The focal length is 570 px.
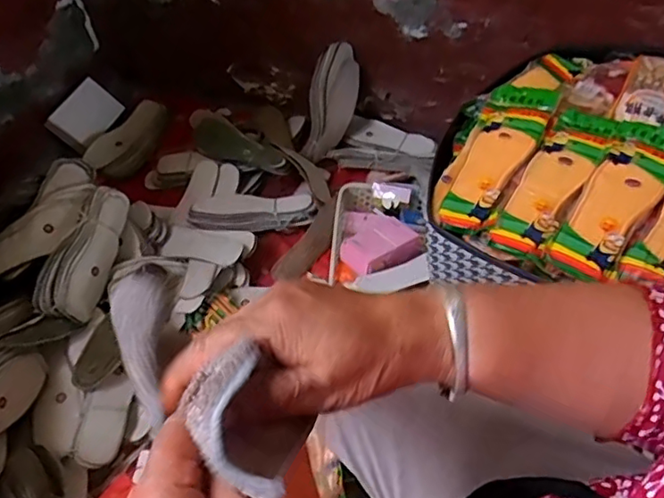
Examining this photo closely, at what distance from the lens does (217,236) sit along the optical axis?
1.034 metres

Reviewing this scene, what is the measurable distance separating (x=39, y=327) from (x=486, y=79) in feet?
3.001

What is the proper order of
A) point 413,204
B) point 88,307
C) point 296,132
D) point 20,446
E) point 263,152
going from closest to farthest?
point 20,446, point 88,307, point 413,204, point 263,152, point 296,132

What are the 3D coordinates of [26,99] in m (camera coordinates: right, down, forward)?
(-0.639, -0.313, 1.188)

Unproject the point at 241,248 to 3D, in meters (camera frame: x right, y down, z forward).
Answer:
(-0.160, -0.001, 1.001)

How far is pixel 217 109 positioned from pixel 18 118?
0.433 m

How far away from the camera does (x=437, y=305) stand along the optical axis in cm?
28.6

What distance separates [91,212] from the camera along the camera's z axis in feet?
3.107

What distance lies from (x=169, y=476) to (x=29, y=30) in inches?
47.40

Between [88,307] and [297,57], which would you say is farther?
[297,57]

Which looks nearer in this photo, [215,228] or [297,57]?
[215,228]

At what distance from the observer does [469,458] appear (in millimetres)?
421

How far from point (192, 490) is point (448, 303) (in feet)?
0.477

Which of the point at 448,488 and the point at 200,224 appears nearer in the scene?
the point at 448,488

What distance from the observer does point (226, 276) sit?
99.1cm

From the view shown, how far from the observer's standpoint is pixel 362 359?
0.853ft

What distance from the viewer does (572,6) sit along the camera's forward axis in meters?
0.967

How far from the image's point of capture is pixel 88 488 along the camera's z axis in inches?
31.18

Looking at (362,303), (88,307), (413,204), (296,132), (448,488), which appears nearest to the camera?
(362,303)

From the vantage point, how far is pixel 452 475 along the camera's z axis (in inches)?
16.91

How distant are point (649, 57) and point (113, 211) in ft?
2.808

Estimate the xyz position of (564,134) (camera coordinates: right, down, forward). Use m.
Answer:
(0.295, -0.145, 0.719)
